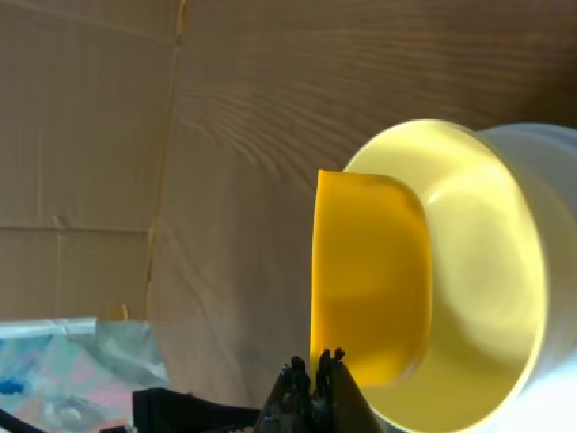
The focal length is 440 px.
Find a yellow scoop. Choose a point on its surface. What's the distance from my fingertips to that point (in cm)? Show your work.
Where the fingertips would meet: pixel (298, 402), depth ~ 9.5 cm
Yellow scoop: pixel (372, 243), depth ~ 11.1 cm
Ahead = object depth - fingertip depth = 11.1 - 9.5 = 1.6 cm
Right of the fingertips ~ 1.9 cm
Down from the fingertips ~ -3.4 cm
Straight-line distance = sqrt(ahead**2 + right**2 + down**2) = sqrt(1.6**2 + 1.9**2 + (-3.4)**2) = 4.2 cm
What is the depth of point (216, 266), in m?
0.601
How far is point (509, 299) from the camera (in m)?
0.176
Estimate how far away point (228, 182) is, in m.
0.571
